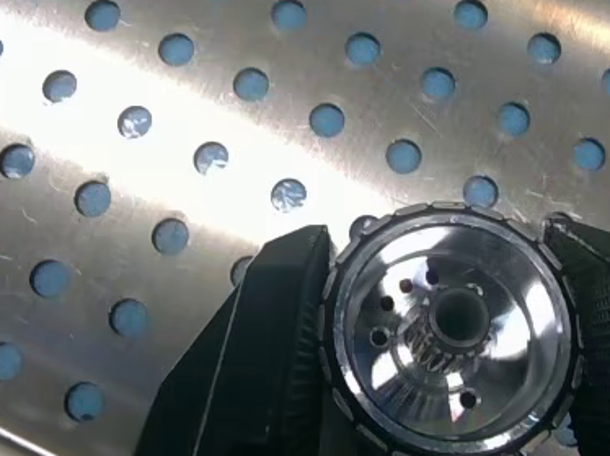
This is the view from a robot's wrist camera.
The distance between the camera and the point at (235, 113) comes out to 13.1 cm.
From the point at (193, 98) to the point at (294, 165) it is 2.5 cm.
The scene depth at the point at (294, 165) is 12.9 cm.
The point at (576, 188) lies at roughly 12.9 cm from the camera.
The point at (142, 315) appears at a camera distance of 12.5 cm.
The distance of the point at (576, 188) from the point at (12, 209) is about 11.2 cm.
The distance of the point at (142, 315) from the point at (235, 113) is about 4.3 cm.
